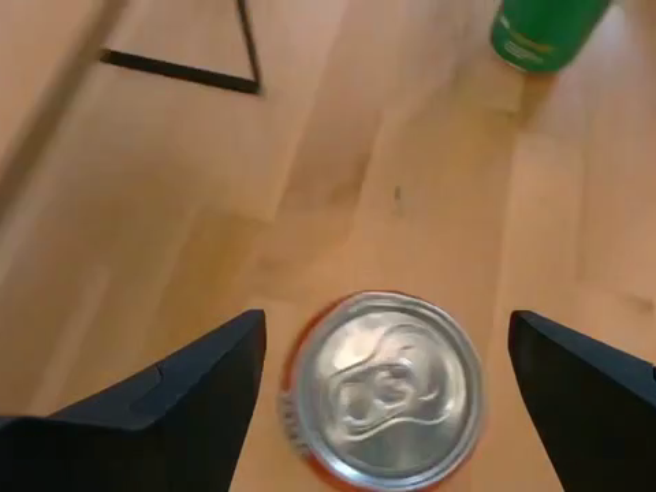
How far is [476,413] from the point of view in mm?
236

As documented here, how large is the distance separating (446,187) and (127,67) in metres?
0.241

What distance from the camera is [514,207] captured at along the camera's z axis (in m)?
0.280

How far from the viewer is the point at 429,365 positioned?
242mm

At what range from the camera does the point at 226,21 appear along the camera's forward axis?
13.29 inches

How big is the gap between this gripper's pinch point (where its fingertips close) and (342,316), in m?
0.147

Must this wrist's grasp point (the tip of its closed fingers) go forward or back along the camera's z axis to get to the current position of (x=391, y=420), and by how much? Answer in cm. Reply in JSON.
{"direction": "forward", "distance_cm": 12.2}

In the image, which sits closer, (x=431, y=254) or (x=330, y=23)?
(x=431, y=254)

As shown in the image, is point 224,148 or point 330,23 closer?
point 224,148

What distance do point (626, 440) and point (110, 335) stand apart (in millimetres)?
254

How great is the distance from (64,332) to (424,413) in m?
0.206

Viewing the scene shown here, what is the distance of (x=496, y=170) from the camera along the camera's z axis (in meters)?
0.290

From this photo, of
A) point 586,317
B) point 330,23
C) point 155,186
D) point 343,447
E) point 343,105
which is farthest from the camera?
point 330,23

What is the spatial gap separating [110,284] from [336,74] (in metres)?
0.207

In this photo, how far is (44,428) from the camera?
40mm

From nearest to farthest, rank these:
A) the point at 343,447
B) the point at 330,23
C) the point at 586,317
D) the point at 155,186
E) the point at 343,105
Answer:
the point at 343,447 < the point at 586,317 < the point at 155,186 < the point at 343,105 < the point at 330,23

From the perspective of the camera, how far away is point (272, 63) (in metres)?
0.323

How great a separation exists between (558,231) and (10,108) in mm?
279

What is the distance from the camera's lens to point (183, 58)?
32.5 cm

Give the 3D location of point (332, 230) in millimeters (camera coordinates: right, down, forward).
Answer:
(3, -10, 275)

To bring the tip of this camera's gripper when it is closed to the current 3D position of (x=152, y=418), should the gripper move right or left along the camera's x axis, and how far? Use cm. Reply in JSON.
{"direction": "left", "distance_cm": 3.7}

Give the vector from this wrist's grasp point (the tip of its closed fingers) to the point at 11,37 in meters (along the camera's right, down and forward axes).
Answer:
(-0.111, -0.084, 0.030)

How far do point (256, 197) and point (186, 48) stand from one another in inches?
5.34

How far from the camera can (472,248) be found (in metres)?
0.271

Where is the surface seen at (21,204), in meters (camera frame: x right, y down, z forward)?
(-0.193, -0.026, 0.283)

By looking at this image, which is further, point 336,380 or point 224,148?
point 224,148

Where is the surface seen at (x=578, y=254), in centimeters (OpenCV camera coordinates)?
(15.6, 0.6, 26.9)
